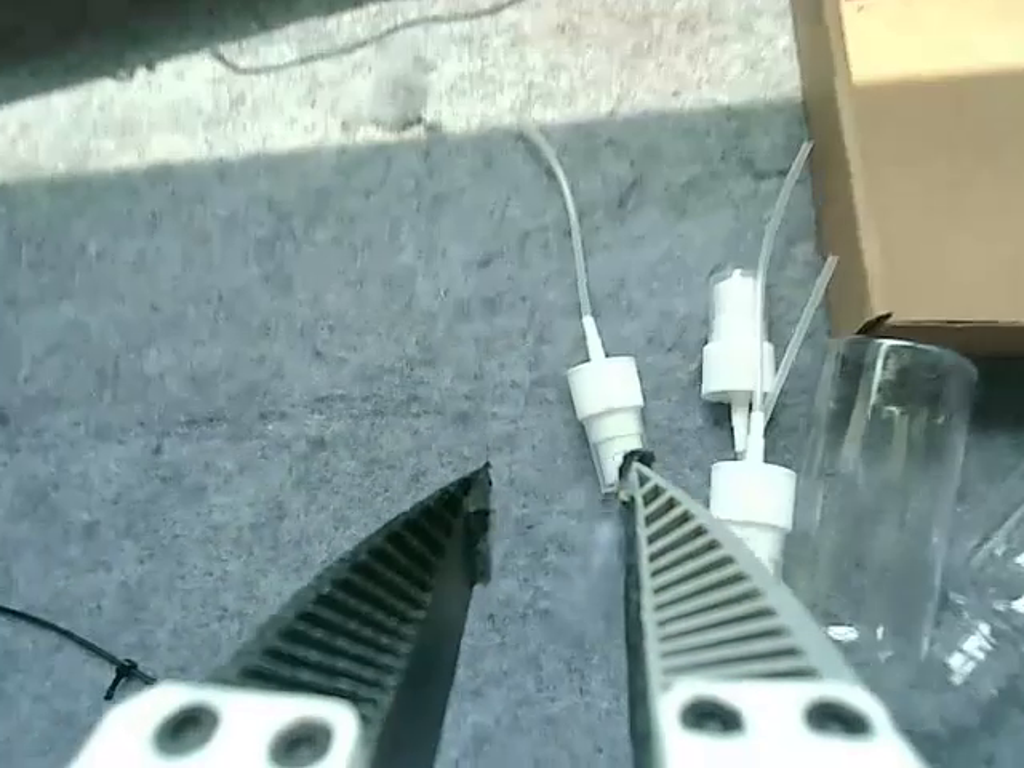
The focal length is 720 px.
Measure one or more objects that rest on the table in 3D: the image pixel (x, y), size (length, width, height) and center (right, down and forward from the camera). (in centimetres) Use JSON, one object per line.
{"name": "white spray pump nozzle", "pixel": [607, 392], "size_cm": [3.8, 2.1, 2.0], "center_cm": [3.2, 1.3, 22.7]}

